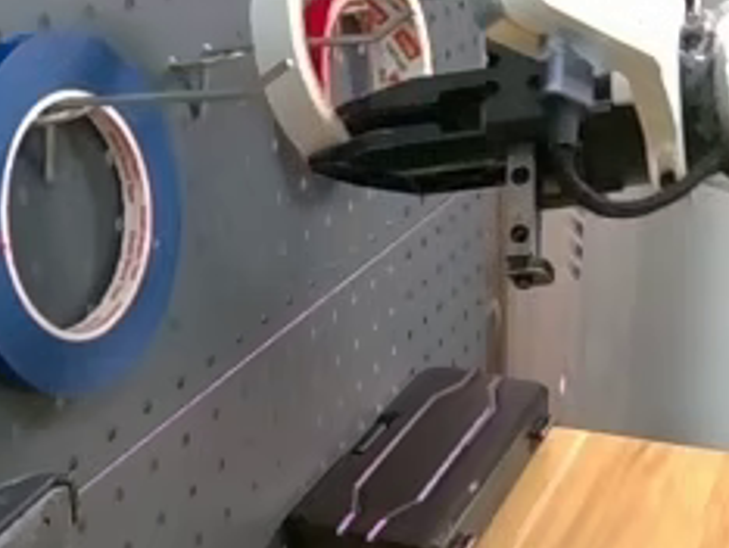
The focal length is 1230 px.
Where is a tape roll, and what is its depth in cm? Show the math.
Position in the image: (29, 79)
Opposite edges: (56, 32), (56, 393)
Span in the image = 393 − 32 = 361 px
True span ≈ 11.4 cm
Distance from the camera = focal length × true span ÷ span in the image = 1230 × 11.4 ÷ 361 = 38.8 cm
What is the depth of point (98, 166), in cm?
42.8
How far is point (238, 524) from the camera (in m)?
0.558
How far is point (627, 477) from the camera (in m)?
0.682
